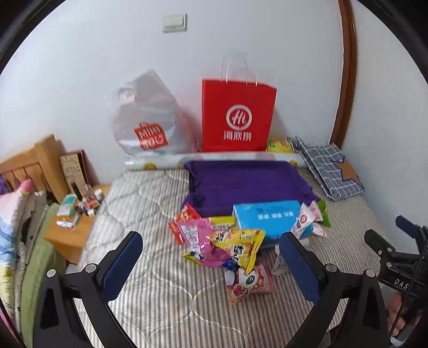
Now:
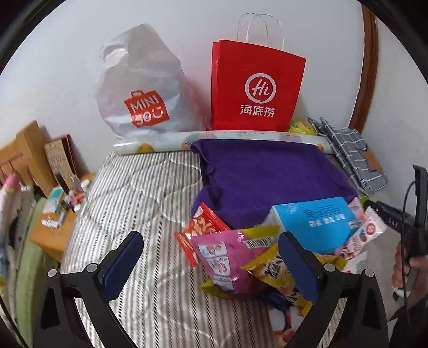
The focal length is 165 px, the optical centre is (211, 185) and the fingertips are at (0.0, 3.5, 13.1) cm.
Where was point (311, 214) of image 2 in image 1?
[261, 211]
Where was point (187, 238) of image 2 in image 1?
[176, 225]
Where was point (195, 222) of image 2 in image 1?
[181, 214]
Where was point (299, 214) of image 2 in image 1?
[252, 210]
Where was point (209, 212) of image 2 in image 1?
[190, 208]
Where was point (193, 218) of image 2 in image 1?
[181, 212]
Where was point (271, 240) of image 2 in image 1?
[228, 226]
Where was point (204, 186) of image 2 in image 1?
[190, 193]
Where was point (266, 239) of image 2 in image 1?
[225, 225]
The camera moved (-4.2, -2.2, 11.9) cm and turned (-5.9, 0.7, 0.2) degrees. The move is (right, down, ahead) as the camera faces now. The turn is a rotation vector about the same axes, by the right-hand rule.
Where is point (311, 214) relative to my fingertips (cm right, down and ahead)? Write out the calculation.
Same point in image 1: (261, 211)
Lens distortion: too large to triangulate
Depth by eye ≈ 19.1 cm
Right of the camera ≈ 13.6 cm
Down from the camera ≈ 3.9 cm
From the fingertips = (right, down, depth) - fingertips = (13.6, 3.9, 19.1) - (0.0, 3.5, 13.1) = (13.6, 0.4, 6.0) cm
Between the fingers? no
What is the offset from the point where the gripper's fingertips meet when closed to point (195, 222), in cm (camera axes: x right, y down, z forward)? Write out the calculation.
Same point in image 1: (181, 214)
Lens distortion: small
Corrected for the turn = (181, 214) rotated by (5.9, -0.7, -0.2) degrees = (179, 197)
Disparity in y = 197 - 222 = -25 px
Pixels from centre = 197 - 185 = 12 px
Depth = (focal length × move down - pixels from centre × move ahead) / disparity = (165 × (-2.2) - 12 × 11.9) / (-25) = (-363 - 142.8) / (-25) = -505.8 / (-25) = 20.2 cm
Right of the camera = (x - centre x) × depth / focal length = (195 - 211) × 20.2 / 165 = -2.0 cm
Down from the camera = (y - centre y) × depth / focal length = (222 - 185) × 20.2 / 165 = 4.5 cm
From the fingertips = (right, down, depth) - fingertips = (-2.0, 4.5, 20.2) - (0.0, 3.5, 13.1) = (-2.0, 1.0, 7.1) cm
Between the fingers? no
